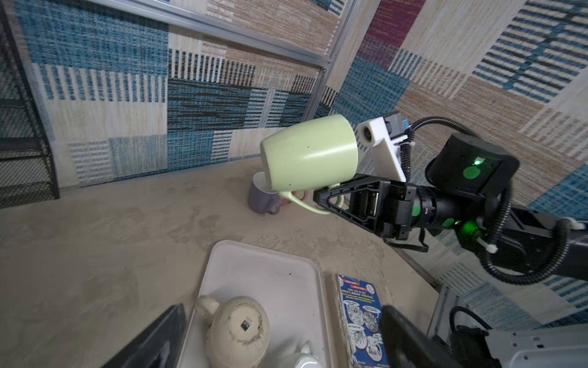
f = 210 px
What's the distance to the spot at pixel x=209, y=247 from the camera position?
481 millimeters

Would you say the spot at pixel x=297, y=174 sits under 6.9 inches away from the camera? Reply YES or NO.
NO

